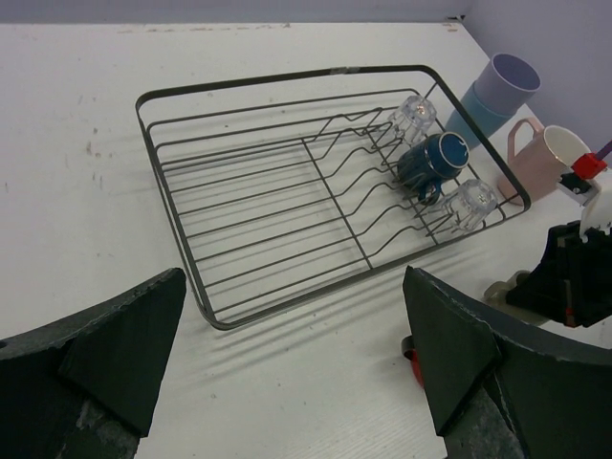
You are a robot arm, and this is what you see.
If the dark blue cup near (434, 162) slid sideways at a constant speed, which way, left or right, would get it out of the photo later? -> left
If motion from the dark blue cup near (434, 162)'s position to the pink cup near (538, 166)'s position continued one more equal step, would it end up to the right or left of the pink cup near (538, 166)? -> right
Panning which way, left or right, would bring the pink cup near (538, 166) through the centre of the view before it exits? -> right
